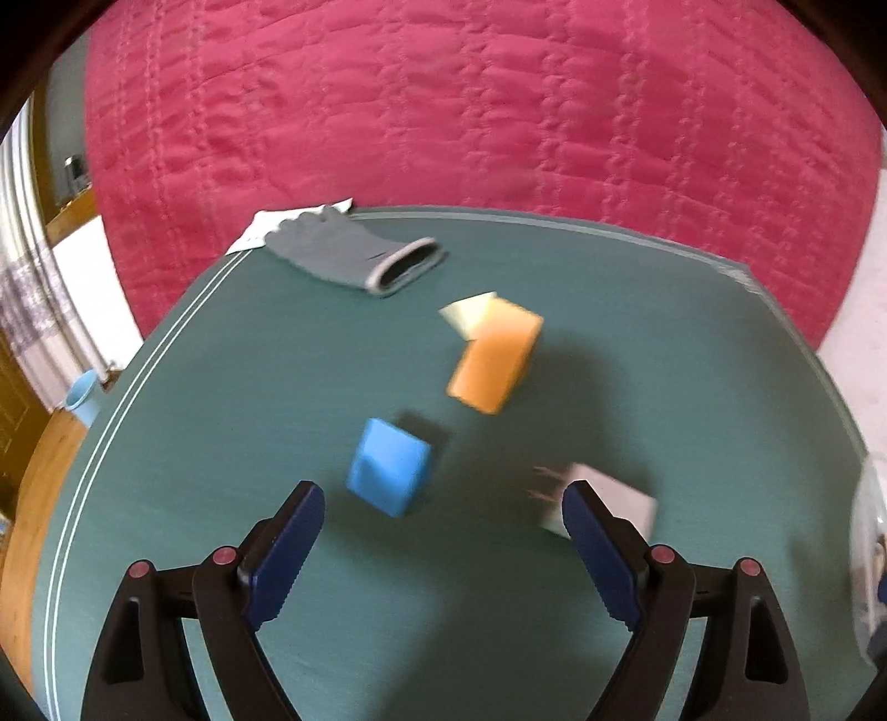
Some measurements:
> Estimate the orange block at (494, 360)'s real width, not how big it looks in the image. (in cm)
around 3.2 centimeters
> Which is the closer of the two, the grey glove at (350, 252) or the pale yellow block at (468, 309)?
the pale yellow block
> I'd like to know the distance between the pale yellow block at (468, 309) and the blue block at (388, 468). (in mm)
around 121 millimeters
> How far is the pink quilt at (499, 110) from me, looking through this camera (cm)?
around 30.8 centimeters
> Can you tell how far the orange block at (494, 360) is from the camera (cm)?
around 18.1 centimeters
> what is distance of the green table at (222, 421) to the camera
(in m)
around 0.176 meters
